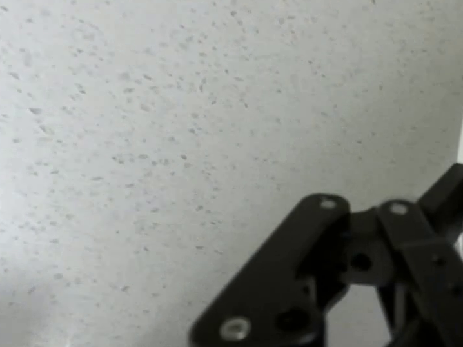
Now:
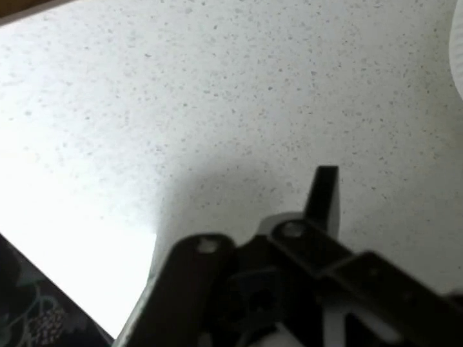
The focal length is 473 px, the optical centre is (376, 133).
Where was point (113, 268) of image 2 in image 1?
out of view
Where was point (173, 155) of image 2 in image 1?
out of view
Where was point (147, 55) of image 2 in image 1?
out of view
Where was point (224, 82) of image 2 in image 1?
out of view
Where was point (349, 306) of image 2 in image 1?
on the gripper
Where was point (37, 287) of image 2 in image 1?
out of view
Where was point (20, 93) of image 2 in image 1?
out of view
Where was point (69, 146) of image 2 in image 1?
out of view
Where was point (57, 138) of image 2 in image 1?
out of view
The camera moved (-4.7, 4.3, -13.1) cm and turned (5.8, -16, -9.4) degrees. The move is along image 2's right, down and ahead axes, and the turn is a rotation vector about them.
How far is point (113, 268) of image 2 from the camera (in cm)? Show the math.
Same point in image 1: out of view, so can't triangulate
Estimated depth ≈ 49.5 cm
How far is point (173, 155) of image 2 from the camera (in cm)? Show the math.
Same point in image 1: out of view, so can't triangulate
Estimated depth ≈ 42.7 cm
